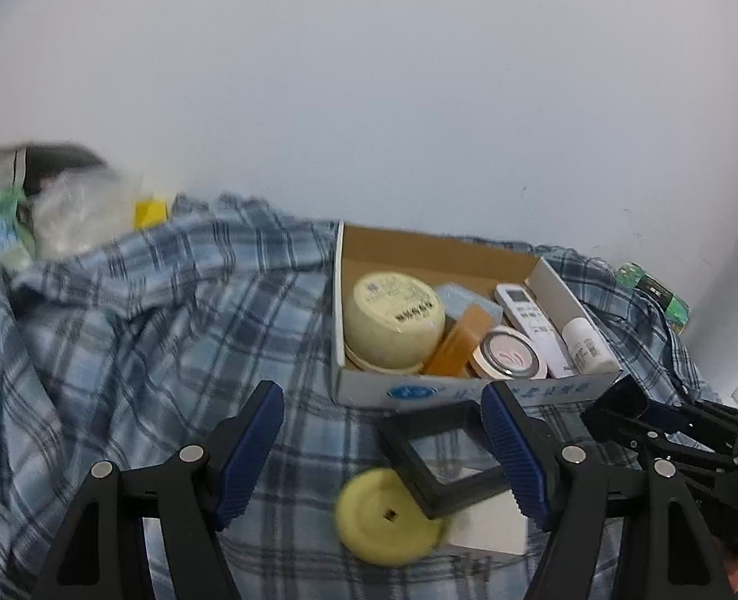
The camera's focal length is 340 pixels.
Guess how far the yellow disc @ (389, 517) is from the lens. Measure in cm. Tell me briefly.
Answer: Roughly 15.4 cm.
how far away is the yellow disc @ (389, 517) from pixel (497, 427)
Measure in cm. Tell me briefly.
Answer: Straight line: 10.1 cm.
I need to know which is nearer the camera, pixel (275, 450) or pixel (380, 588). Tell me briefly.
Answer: Going with pixel (380, 588).
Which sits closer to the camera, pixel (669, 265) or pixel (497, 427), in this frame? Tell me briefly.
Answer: Pixel (497, 427), it seems.
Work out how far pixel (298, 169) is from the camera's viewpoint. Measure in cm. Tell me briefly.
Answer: 37.3 cm or so.
